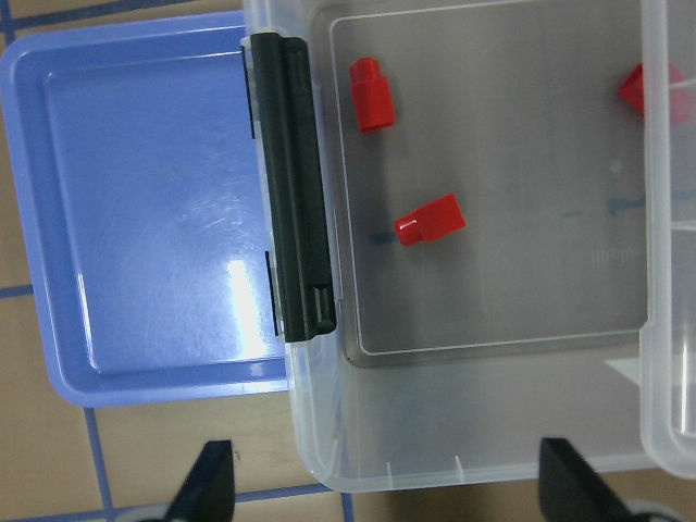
The image puts point 364,107 at a depth of 16.6 in.
From the viewpoint of this photo, point 74,42 is 16.9 in away.
The camera is separated from point 529,119 by 18.0 in.
Point 143,318 and point 122,407 sit about 3.6 in from each other.
